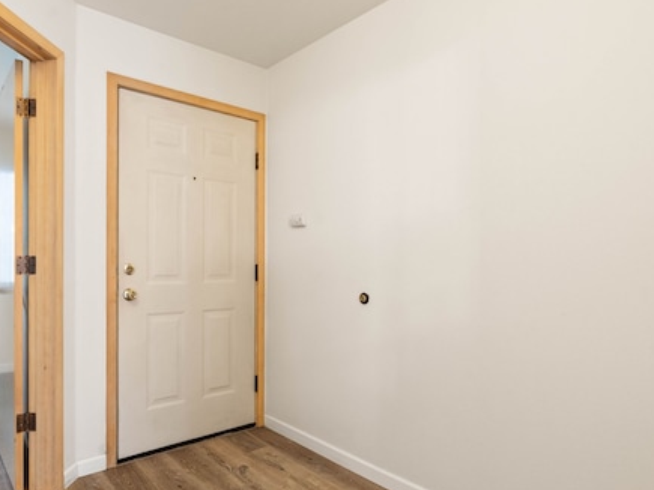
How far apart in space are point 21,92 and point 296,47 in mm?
1550

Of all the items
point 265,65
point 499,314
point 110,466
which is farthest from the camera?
point 265,65

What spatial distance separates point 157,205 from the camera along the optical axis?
2373 mm

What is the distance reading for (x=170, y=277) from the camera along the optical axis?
7.96 feet

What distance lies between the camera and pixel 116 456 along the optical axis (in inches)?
84.0

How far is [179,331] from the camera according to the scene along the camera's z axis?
2454 mm

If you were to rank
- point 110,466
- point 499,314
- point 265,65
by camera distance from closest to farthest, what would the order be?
point 499,314 → point 110,466 → point 265,65

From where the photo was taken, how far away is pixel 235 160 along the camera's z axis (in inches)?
108

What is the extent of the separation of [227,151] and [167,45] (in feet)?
2.25

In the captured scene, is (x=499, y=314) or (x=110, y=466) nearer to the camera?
(x=499, y=314)

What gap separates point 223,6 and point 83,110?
0.90 metres

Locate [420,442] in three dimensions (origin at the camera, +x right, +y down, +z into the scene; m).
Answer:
(0.42, 0.93, 2.00)

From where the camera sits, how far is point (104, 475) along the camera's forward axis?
202 centimetres

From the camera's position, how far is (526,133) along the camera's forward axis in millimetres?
1736

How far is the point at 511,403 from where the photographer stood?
1730 mm

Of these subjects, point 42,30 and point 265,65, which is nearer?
point 42,30

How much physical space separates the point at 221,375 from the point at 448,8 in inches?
91.6

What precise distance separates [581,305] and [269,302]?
5.87 feet

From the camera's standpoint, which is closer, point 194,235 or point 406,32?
point 406,32

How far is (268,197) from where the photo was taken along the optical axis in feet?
9.41

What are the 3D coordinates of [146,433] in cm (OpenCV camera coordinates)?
(-104, 108, 227)

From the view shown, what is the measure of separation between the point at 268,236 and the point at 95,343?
1.27 meters

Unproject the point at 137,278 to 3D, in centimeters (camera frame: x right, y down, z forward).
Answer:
(-108, 19, 228)
